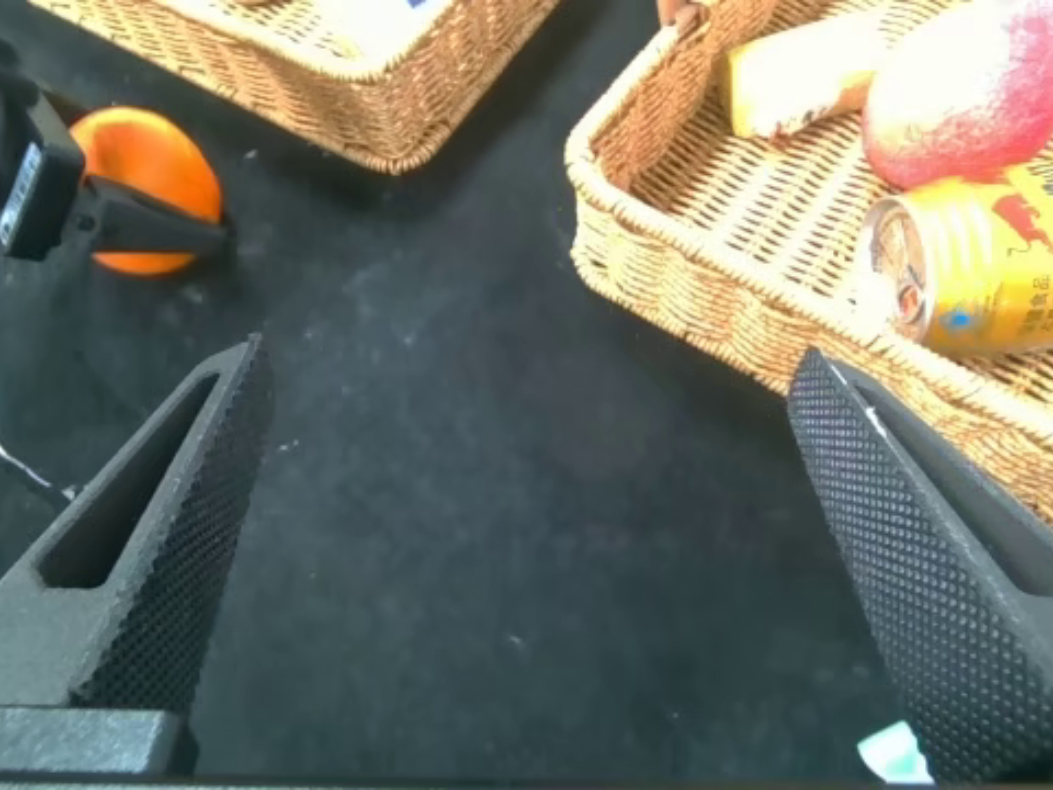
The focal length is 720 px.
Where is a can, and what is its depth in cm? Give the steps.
Location: (1016, 260)
Endpoints: (1014, 167), (1030, 346)
Apparent span = sqrt((1030 - 1014)**2 + (346 - 167)**2) = 180 px
True span ~ 6.1 cm
Distance from the camera = focal length * true span / apparent span = 720 * 6.1 / 180 = 24.4 cm
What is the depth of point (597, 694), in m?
0.259
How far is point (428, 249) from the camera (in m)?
0.348
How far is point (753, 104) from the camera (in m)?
0.319
